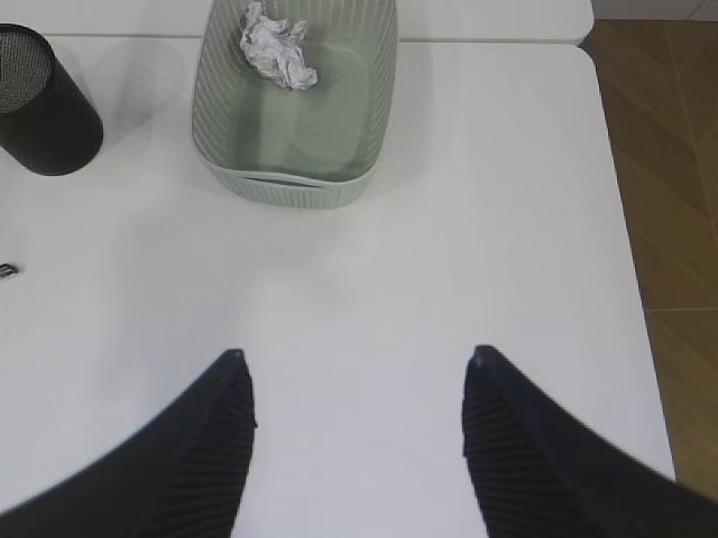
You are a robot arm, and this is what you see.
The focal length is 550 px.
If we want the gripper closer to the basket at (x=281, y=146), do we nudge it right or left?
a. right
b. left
b
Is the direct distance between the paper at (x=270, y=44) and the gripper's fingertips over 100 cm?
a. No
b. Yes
a
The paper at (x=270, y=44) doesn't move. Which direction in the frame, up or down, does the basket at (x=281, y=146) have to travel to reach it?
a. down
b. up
b
